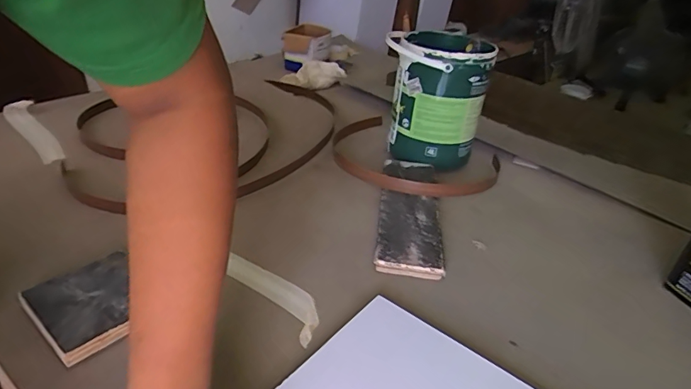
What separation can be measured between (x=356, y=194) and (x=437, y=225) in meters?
0.146

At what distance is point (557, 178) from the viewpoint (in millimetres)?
861

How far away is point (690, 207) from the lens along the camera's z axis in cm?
84.5

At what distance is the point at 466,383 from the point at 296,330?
193 mm

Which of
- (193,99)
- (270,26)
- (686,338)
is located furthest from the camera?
(270,26)

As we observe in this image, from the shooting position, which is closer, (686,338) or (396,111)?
(686,338)

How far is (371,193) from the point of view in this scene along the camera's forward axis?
29.19 inches

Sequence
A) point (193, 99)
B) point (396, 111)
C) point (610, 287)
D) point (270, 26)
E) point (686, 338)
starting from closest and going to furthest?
point (193, 99)
point (686, 338)
point (610, 287)
point (396, 111)
point (270, 26)

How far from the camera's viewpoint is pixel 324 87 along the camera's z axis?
1216mm

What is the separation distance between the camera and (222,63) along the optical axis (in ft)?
1.161

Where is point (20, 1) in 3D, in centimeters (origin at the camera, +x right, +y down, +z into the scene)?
(-16.8, -10.0, 23.3)

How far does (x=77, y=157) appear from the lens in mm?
802

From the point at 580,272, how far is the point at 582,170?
428 millimetres

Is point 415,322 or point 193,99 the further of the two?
point 415,322

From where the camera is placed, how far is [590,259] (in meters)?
0.657

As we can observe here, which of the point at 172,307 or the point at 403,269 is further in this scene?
the point at 403,269

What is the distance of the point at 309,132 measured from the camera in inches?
39.38

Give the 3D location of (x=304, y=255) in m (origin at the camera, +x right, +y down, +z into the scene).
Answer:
(-0.058, 0.087, 0.635)

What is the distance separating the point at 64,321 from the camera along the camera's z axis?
18.13 inches

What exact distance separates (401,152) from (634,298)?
43.9 cm

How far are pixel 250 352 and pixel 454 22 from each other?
2.415 meters

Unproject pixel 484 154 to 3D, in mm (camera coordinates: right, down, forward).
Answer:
(286, -82, 923)

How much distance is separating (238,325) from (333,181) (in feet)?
1.075
